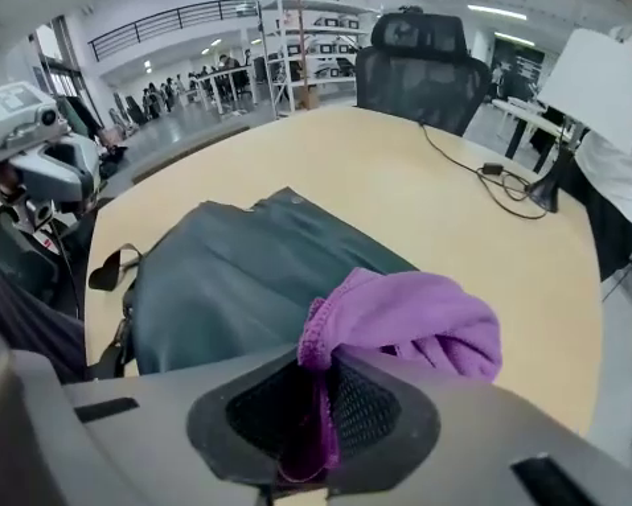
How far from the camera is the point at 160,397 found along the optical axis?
4.5cm

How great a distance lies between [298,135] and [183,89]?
4945 mm

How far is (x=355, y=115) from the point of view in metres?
0.651

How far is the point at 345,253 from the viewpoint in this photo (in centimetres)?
22.9

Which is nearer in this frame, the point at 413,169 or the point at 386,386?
the point at 386,386

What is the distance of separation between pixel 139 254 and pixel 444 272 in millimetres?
472

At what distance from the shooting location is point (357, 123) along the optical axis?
58.4cm

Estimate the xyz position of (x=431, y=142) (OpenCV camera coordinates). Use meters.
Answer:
(0.324, -0.313, 0.471)

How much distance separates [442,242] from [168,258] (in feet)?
1.099

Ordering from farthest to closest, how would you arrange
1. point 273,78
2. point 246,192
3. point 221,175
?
point 273,78
point 221,175
point 246,192

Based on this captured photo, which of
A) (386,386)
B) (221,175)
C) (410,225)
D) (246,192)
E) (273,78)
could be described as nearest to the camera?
(386,386)

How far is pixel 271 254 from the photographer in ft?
0.682

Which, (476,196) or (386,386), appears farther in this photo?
(476,196)

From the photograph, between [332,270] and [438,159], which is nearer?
[332,270]

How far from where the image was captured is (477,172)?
35.9 centimetres

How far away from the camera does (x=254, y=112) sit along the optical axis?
2866 mm

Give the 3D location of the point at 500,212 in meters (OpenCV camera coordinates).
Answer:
(0.334, -0.074, 0.280)

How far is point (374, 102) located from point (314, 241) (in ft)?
2.600

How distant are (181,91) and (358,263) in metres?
5.422

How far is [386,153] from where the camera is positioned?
42.6 centimetres

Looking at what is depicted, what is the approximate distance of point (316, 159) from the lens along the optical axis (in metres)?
0.426

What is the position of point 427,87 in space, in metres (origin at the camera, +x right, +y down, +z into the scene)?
(0.392, -0.586, 0.527)

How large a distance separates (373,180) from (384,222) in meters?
0.118
